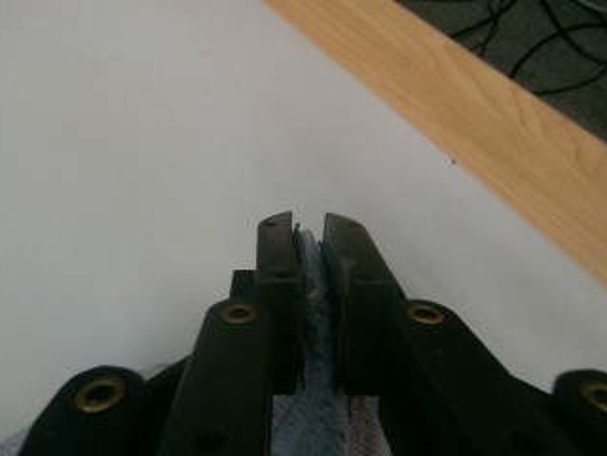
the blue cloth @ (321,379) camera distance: 84mm.
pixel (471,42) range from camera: 1275mm.
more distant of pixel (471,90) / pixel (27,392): Pixel (471,90).
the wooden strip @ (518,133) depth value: 270mm.
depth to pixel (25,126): 236mm.
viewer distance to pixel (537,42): 1280mm.
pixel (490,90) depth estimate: 288mm.
